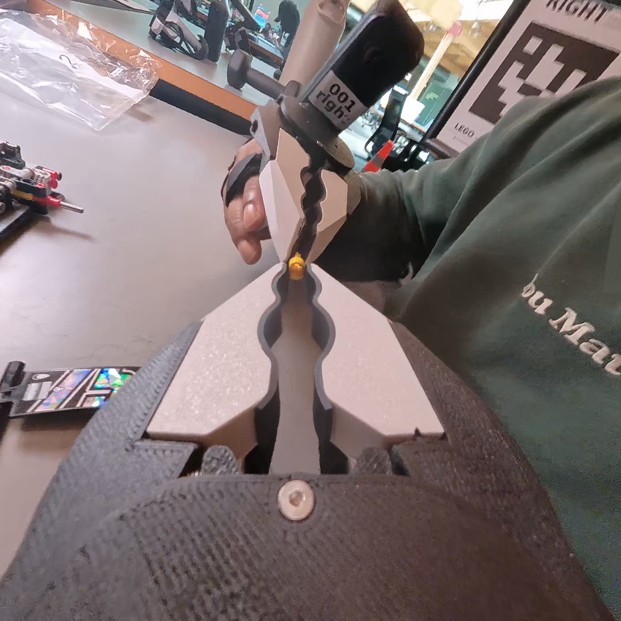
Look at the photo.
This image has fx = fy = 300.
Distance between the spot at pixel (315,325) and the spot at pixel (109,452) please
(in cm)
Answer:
6.8 cm
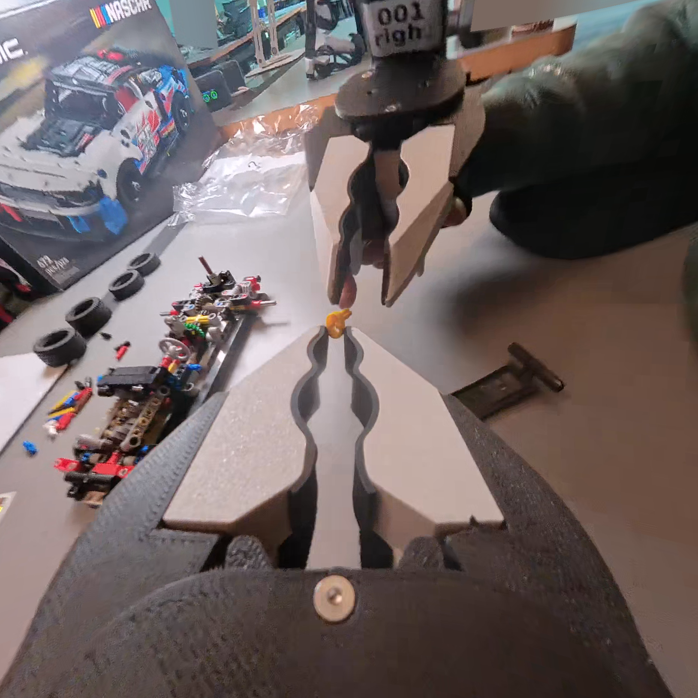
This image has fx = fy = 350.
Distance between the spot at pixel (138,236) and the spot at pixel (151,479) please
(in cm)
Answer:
61.7 cm
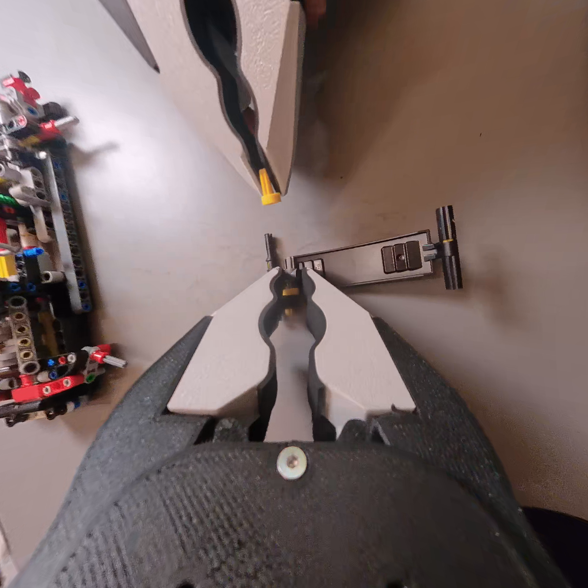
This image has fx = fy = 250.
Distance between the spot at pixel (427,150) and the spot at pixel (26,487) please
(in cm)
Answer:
37.5 cm
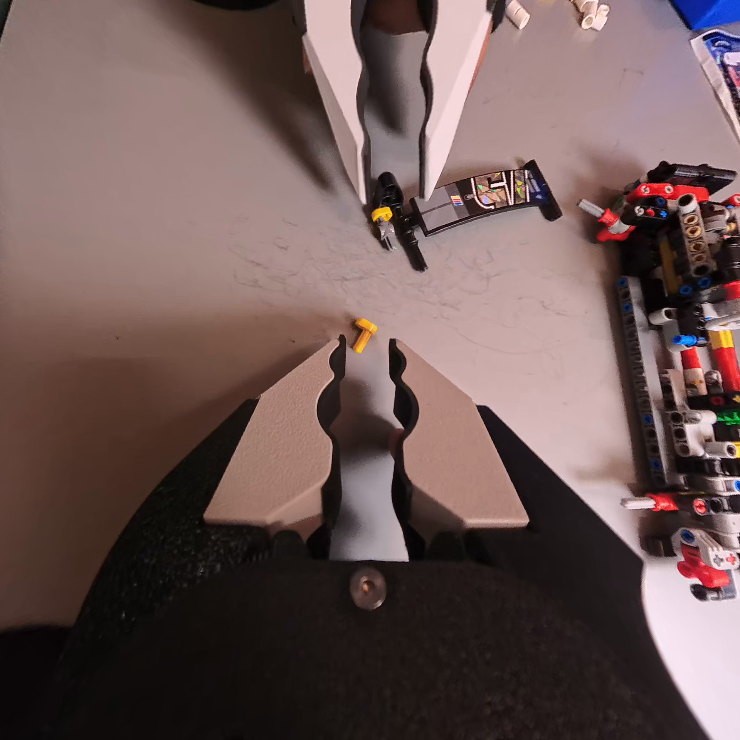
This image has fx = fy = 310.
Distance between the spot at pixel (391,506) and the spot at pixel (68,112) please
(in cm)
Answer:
26.1 cm
